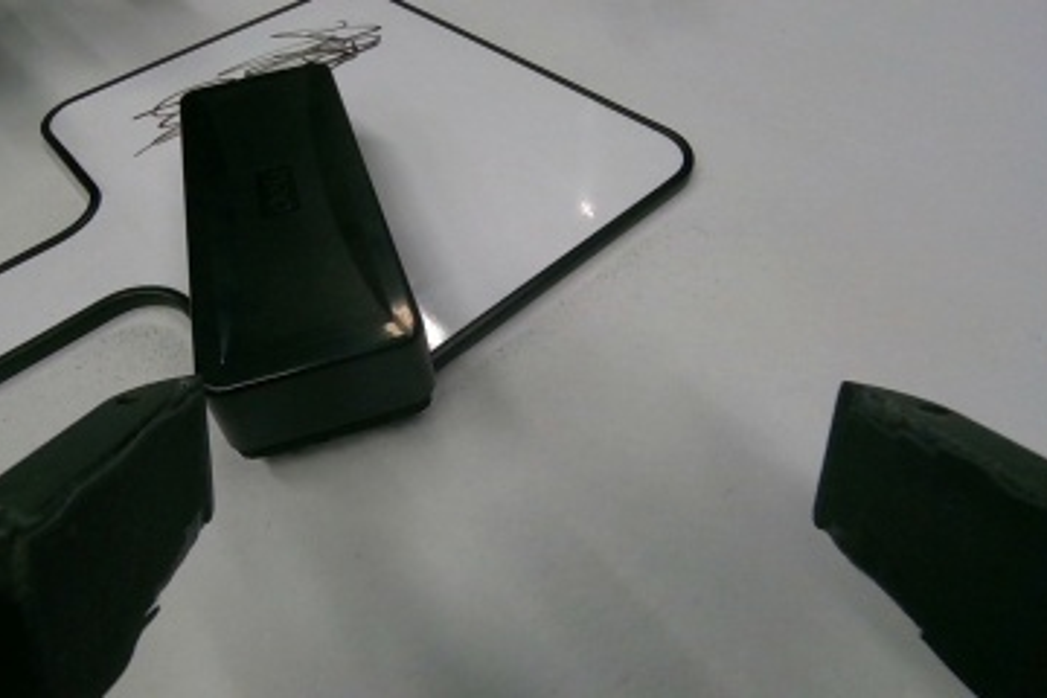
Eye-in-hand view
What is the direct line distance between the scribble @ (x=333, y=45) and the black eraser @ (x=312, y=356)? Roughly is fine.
Roughly 191 mm
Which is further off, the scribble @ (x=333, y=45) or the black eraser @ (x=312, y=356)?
The scribble
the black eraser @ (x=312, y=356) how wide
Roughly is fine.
Roughly 47 mm
